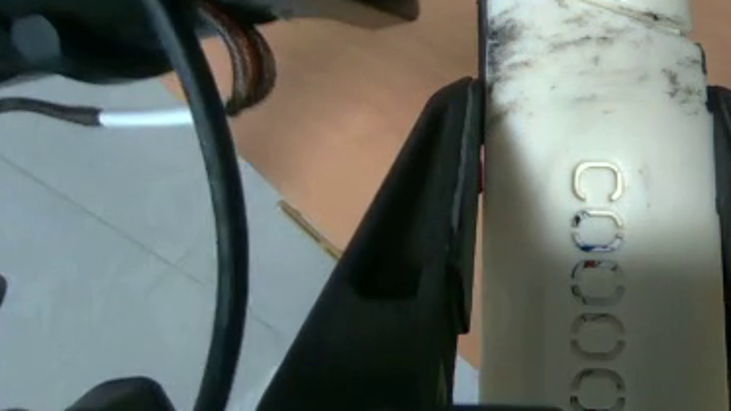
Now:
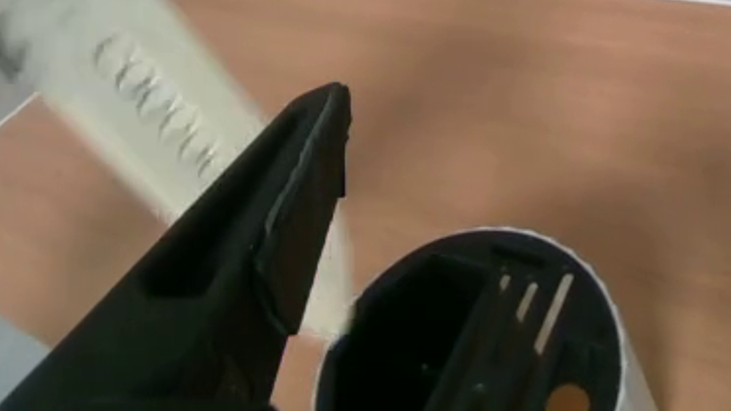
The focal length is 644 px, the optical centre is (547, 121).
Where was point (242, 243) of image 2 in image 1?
on the gripper
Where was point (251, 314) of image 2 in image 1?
on the gripper
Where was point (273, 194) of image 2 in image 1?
on the gripper
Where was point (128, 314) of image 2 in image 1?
on the gripper
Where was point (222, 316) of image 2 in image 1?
on the gripper
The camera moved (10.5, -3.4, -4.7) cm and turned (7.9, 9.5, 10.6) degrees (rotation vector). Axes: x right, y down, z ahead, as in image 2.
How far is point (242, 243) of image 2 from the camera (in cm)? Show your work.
Match in image 1: it moves with the camera, so can't triangulate
Depth ≈ 8.2 cm
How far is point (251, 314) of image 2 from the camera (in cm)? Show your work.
Match in image 1: it moves with the camera, so can't triangulate
Depth ≈ 8.1 cm
